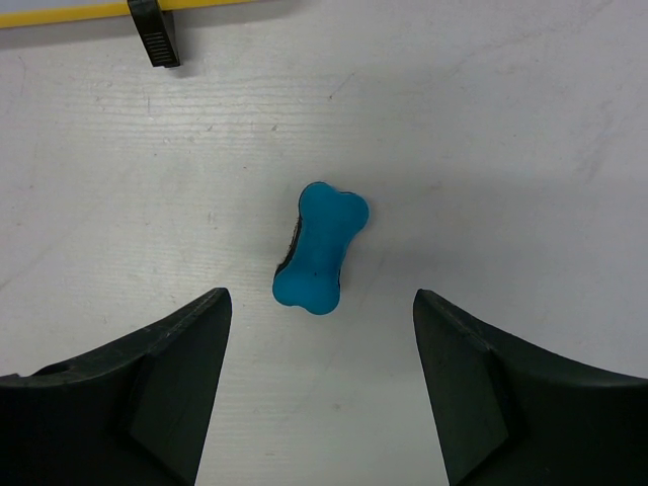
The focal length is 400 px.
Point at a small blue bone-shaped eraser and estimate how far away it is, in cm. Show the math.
Position in the image: (334, 217)
Opposite edges: (299, 305), (339, 191)
Size in pixels = sqrt((339 - 299)**2 + (305 - 191)**2) = 121 px
True size ~ 6.7 cm
Depth = focal length * true size / size in pixels = 400 * 6.7 / 121 = 22.1 cm
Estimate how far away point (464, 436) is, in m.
0.095
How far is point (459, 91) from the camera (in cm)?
22.9
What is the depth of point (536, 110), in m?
0.233
